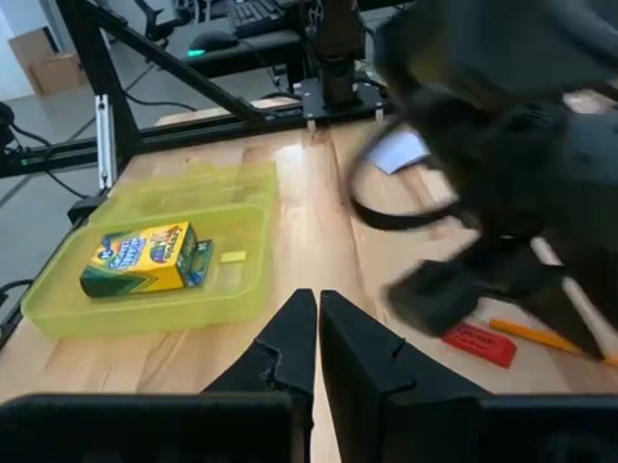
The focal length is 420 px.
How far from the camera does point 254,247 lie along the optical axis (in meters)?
0.426

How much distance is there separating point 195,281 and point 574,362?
301 millimetres

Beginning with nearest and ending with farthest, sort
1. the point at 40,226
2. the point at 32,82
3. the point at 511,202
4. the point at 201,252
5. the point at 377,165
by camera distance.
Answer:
the point at 511,202
the point at 201,252
the point at 377,165
the point at 40,226
the point at 32,82

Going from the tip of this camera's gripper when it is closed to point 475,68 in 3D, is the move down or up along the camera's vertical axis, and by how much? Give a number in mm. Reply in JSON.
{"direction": "up", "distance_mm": 75}

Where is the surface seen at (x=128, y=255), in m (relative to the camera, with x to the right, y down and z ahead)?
(-0.174, 0.023, 0.391)

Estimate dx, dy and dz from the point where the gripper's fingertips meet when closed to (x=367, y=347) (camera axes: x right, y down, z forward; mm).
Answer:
(7, 1, -35)

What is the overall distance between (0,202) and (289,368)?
3378 millimetres

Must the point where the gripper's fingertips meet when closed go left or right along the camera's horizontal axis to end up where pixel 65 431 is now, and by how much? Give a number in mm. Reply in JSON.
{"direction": "left", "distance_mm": 24}

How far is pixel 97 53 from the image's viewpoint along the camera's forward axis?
2.063 feet

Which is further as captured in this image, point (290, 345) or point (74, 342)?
point (74, 342)

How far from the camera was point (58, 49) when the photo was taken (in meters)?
4.402

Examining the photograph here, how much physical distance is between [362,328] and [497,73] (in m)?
0.109

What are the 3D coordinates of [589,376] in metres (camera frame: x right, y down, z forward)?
(0.176, 0.092, 0.274)

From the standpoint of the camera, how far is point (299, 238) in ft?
1.435

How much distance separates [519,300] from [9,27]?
5.353m

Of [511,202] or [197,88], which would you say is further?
[197,88]

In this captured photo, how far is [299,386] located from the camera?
0.198 ft

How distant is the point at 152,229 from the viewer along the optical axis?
421 millimetres

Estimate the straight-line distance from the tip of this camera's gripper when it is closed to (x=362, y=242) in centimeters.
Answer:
31.2

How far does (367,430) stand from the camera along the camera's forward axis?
6.9 cm

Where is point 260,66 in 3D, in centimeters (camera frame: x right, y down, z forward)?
(-12.1, -40.7, 102.9)

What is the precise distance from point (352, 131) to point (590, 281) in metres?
0.448

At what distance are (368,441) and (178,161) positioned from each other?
64.2 cm

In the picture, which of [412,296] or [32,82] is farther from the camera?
[32,82]

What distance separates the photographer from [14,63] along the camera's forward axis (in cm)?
418.5

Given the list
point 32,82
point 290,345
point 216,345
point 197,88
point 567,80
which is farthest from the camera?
point 32,82

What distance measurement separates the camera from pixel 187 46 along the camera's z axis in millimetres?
1095
